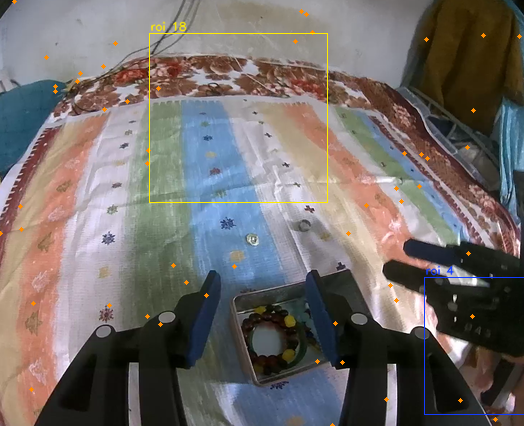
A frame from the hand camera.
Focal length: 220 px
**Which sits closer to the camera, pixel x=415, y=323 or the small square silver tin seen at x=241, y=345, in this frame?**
The small square silver tin seen at x=241, y=345.

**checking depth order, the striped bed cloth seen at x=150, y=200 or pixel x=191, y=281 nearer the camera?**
Pixel x=191, y=281.

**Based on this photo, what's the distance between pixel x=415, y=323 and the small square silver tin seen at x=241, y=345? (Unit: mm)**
281 millimeters.

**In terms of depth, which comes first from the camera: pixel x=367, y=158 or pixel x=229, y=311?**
Pixel x=229, y=311.

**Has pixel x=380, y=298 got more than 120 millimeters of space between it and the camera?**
Yes.

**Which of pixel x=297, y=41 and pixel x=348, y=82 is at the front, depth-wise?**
Pixel x=297, y=41.

